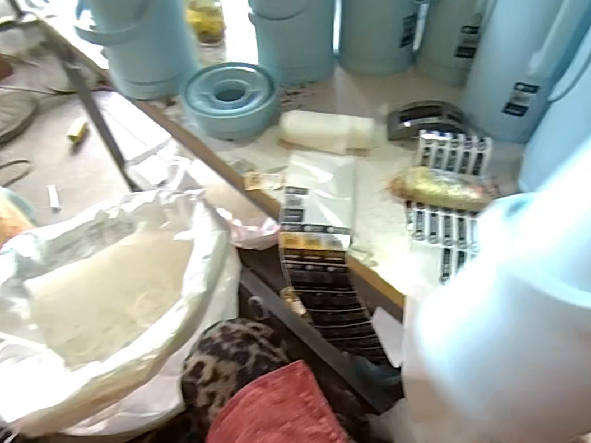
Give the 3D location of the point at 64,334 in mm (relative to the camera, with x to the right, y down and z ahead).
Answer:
(-364, 178, 645)

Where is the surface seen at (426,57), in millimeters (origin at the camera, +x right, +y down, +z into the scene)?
(240, -299, 724)

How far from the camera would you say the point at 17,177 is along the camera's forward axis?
4.876ft

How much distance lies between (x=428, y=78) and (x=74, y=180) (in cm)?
129.1

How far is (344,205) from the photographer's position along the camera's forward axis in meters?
0.575

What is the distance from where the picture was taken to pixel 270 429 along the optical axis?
1.390 feet

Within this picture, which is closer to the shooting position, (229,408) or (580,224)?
(580,224)

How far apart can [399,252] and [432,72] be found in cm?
38.9

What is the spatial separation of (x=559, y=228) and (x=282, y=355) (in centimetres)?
36.0

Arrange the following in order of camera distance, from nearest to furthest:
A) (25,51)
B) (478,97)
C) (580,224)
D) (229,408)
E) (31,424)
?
1. (580,224)
2. (229,408)
3. (31,424)
4. (478,97)
5. (25,51)

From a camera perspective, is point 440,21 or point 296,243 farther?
point 440,21

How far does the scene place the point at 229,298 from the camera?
2.161 ft

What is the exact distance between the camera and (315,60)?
28.43 inches

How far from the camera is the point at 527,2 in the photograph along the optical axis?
50.9 centimetres

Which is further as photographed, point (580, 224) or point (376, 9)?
point (376, 9)

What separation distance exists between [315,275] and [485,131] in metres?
0.368

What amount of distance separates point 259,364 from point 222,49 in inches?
25.09

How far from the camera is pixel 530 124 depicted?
0.588 m

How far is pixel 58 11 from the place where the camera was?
93.7cm

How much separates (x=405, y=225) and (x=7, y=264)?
0.588m

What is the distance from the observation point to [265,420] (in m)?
0.429

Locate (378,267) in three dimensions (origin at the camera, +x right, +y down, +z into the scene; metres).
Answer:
(0.109, 0.060, 0.514)

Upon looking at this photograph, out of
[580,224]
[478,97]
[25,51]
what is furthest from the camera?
[25,51]
